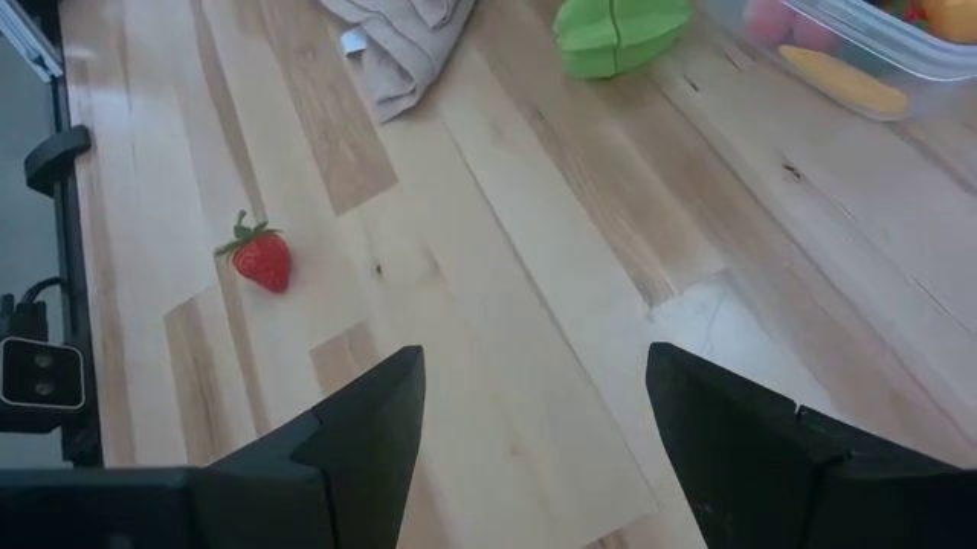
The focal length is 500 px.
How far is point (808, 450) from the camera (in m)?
0.061
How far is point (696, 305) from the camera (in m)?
0.246
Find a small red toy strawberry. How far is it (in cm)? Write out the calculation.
Location: (260, 252)
Opposite edges: (246, 278), (275, 231)
Apparent size = √((275 − 246)² + (278 − 231)²) = 55 px
Actual size ≈ 3.2 cm
Distance from the camera = focal length × actual size ÷ apparent size = 500 × 3.2 ÷ 55 = 29.1 cm
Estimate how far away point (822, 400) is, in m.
0.219
